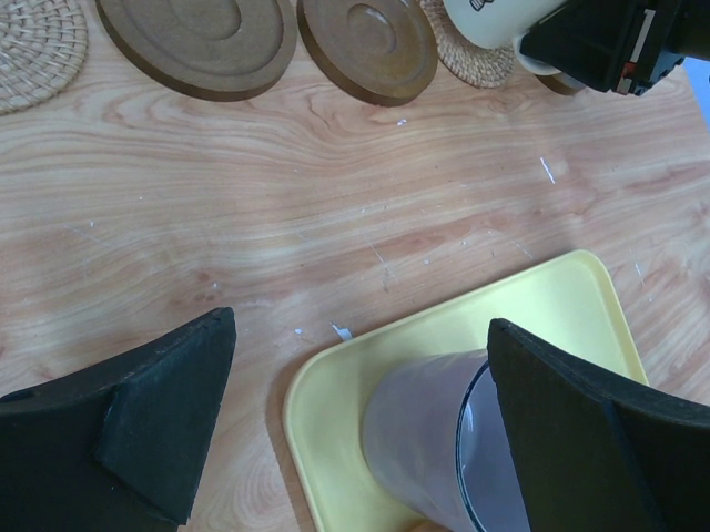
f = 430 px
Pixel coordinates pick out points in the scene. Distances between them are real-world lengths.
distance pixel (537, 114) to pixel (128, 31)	33.2 cm.
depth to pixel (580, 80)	29.6 cm.
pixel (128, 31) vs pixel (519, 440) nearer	Pixel (519, 440).
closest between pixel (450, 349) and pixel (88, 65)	Pixel (88, 65).
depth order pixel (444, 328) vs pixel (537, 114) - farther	Pixel (537, 114).
